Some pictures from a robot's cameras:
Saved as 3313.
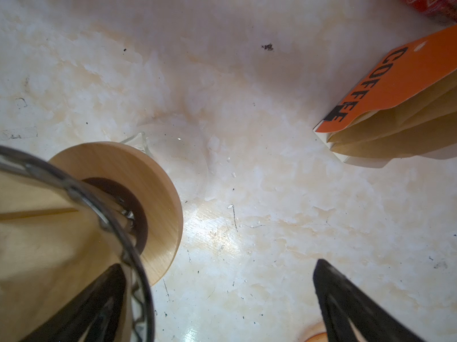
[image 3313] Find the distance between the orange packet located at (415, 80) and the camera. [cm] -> 14.7 cm
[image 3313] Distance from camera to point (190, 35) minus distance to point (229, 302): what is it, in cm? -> -6.8 cm
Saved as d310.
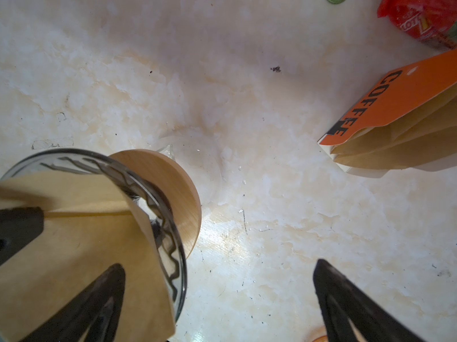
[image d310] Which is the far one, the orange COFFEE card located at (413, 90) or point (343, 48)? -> point (343, 48)
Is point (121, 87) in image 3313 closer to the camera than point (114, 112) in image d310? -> yes
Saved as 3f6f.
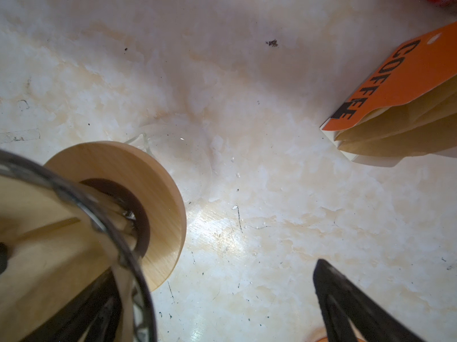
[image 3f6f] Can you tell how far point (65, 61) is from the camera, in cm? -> 21.0 cm
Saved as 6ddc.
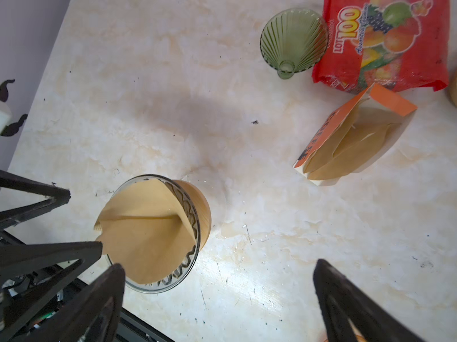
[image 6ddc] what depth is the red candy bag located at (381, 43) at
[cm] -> 28.6 cm
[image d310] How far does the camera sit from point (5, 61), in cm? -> 25.2 cm
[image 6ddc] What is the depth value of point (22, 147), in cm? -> 44.2 cm
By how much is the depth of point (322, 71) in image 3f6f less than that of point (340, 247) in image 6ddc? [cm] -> 12.1 cm
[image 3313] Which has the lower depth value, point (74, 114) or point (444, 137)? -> point (444, 137)
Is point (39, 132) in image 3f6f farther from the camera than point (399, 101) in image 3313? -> yes
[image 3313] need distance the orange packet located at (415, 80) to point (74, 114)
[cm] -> 33.8 cm
